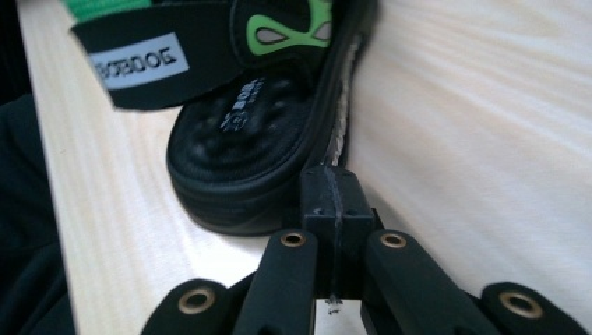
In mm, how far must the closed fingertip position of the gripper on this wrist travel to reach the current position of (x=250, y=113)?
42

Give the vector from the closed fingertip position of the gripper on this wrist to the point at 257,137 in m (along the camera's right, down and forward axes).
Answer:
(-0.023, -0.020, 0.005)

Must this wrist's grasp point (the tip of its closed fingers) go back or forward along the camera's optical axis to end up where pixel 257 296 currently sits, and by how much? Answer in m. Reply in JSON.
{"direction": "back", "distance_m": 0.058}

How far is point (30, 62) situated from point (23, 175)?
0.105 metres

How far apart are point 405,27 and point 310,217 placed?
5.17 inches

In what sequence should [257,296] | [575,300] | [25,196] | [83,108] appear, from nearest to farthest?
[257,296]
[575,300]
[83,108]
[25,196]

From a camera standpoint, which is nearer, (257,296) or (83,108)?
(257,296)

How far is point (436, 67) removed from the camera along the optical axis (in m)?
0.141

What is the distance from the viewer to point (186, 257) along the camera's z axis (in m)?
0.133

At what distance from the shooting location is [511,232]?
0.332 feet

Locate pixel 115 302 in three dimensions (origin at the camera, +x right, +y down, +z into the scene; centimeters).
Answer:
(-8.0, 5.9, 13.4)

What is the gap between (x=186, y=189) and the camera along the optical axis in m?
0.118

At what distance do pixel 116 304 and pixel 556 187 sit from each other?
0.179 metres

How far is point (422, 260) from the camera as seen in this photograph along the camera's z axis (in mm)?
63

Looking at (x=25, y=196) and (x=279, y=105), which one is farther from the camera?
(x=25, y=196)

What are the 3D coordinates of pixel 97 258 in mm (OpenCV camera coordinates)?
(-97, 44, 147)

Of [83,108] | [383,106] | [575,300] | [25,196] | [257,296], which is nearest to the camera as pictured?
[257,296]

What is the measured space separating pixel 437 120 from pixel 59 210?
0.202 metres

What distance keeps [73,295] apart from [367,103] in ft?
0.544

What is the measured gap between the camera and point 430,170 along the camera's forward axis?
119 mm

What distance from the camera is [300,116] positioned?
0.102 m

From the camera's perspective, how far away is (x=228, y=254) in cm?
12.8

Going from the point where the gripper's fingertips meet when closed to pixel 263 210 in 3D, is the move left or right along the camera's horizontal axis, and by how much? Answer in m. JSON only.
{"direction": "left", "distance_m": 0.020}

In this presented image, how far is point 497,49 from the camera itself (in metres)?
0.135

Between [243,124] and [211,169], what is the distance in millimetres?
22

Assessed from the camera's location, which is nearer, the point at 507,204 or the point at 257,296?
the point at 257,296

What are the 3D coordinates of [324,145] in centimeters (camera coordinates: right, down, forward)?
(1.0, -0.8, 10.6)
